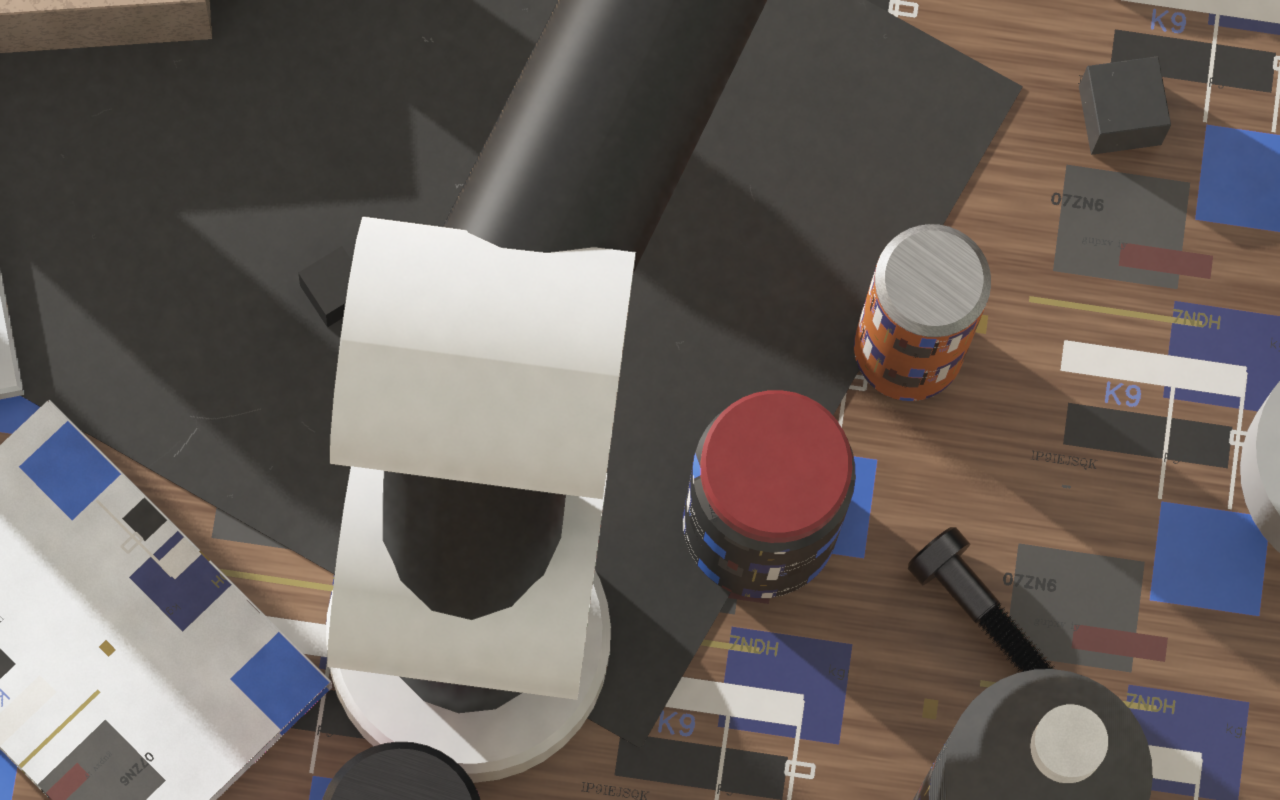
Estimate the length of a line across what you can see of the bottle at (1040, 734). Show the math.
Actual span ~ 8.1 cm
Edges: (950, 734), (1143, 734)
Span in the image = 1143 - 950 = 193 px
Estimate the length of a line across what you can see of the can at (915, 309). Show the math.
Actual span ~ 5.2 cm
Edges: (869, 291), (974, 333)
Span in the image = sqrt((974 - 869)**2 + (333 - 291)**2) = 113 px
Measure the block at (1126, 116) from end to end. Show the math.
Actual span ~ 4.3 cm
Edges: (1118, 62), (1131, 148)
Span in the image = sqrt((1131 - 1118)**2 + (148 - 62)**2) = 87 px
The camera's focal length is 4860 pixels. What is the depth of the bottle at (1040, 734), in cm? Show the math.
Depth = focal length * actual span / span in the image = 4860 * 8.1 / 193 = 204.0 cm
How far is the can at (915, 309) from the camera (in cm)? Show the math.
Depth = focal length * actual span / span in the image = 4860 * 5.2 / 113 = 223.6 cm
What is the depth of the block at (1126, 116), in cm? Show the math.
Depth = focal length * actual span / span in the image = 4860 * 4.3 / 87 = 240.2 cm
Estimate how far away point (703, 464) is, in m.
2.185
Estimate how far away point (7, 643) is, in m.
2.272
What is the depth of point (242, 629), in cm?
227.7
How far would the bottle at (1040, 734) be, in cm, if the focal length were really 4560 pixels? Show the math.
Depth = focal length * actual span / span in the image = 4560 * 8.1 / 193 = 191.4 cm
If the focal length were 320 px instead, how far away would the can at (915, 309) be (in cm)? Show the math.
Depth = focal length * actual span / span in the image = 320 * 5.2 / 113 = 14.7 cm
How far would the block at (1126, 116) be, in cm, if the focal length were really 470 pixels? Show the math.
Depth = focal length * actual span / span in the image = 470 * 4.3 / 87 = 23.2 cm
